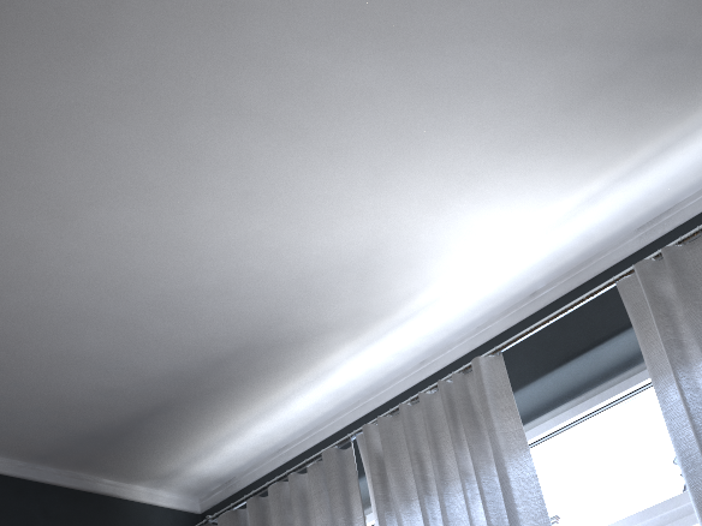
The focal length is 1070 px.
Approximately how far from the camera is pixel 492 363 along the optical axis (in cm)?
339

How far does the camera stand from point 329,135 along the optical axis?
2.78 meters

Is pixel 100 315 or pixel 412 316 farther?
pixel 412 316

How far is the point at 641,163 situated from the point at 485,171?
0.46 meters

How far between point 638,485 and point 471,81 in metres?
1.44

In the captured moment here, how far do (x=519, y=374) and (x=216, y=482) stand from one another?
5.09 ft

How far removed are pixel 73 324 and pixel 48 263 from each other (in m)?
0.34

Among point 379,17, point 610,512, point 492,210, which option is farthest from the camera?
point 610,512

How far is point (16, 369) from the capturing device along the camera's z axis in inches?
137

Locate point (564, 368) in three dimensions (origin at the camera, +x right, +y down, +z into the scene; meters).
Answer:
(0.68, 0.34, 3.44)

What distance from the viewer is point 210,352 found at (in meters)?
3.58

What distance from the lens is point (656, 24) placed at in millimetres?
2635

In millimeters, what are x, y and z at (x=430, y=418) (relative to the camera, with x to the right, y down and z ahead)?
(260, 509, 3493)

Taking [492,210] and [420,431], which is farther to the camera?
[420,431]

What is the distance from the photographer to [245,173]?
112 inches

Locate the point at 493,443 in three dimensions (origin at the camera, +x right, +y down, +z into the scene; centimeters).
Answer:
(43, 55, 325)

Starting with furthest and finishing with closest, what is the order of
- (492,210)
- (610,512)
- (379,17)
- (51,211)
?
(610,512), (492,210), (51,211), (379,17)

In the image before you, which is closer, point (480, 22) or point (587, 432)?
point (480, 22)

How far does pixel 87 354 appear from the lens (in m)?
3.48

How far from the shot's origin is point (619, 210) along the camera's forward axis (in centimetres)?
326

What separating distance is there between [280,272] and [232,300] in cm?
20

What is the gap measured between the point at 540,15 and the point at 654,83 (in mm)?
445

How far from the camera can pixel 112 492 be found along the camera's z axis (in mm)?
4280
